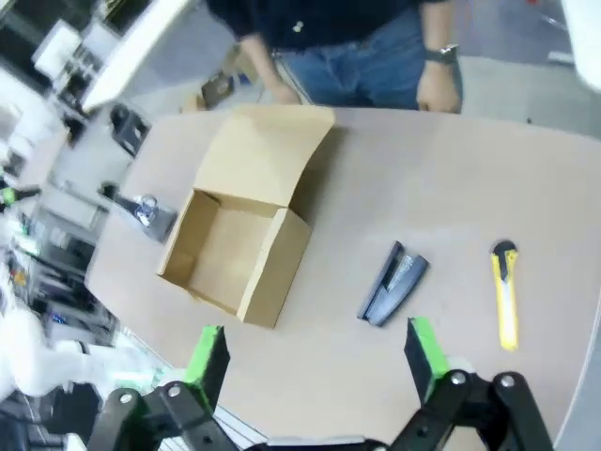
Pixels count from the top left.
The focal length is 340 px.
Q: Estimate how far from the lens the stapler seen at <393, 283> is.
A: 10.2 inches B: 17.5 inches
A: B
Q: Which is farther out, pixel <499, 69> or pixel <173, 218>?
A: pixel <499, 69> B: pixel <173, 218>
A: A
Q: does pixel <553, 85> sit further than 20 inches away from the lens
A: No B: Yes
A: B
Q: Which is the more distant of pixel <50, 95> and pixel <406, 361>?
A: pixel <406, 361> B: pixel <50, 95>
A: B
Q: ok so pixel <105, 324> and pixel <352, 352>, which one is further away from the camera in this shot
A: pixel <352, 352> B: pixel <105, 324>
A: B
